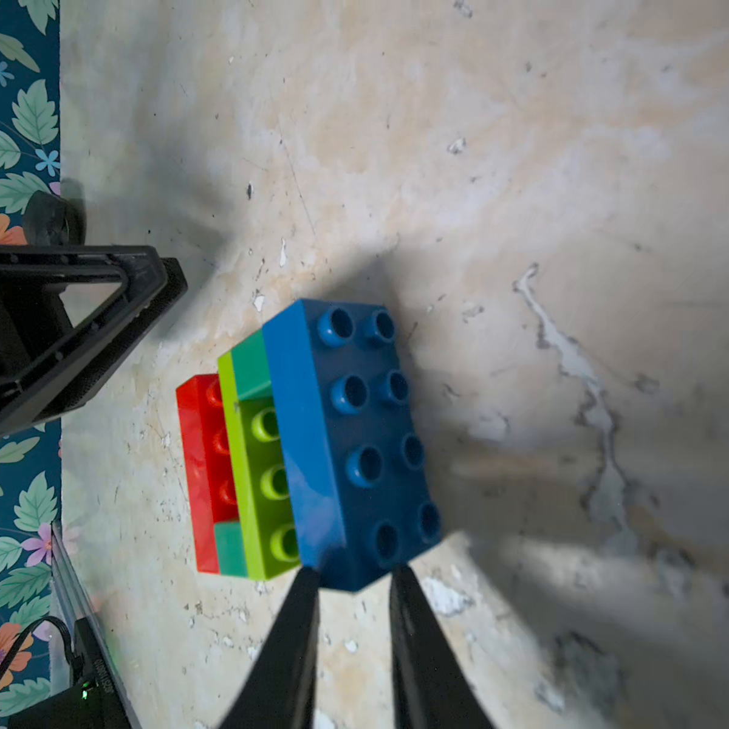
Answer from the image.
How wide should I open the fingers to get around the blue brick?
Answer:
3.4 cm
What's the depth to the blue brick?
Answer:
9.0 cm
